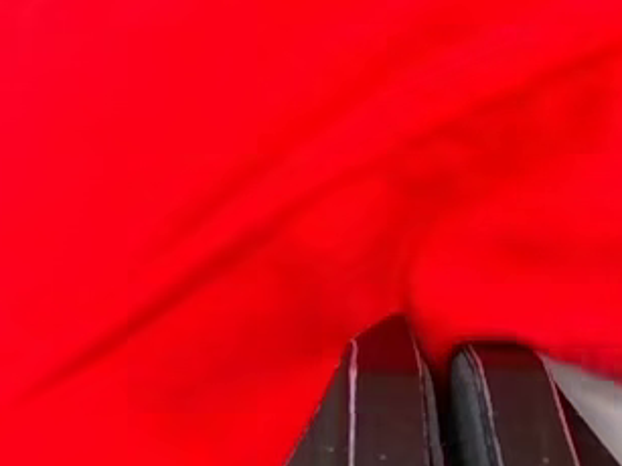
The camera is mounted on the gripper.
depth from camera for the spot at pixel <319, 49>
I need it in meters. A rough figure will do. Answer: About 0.11 meters.
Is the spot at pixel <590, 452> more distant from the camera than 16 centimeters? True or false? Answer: false
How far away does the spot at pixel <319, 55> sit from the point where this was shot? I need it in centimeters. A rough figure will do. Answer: Approximately 11 centimeters.
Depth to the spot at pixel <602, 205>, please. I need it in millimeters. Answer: Maybe 84 millimeters.
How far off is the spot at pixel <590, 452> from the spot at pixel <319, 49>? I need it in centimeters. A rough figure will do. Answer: Looks like 6 centimeters.
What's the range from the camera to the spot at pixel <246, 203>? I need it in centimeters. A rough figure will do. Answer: I'd estimate 11 centimeters.
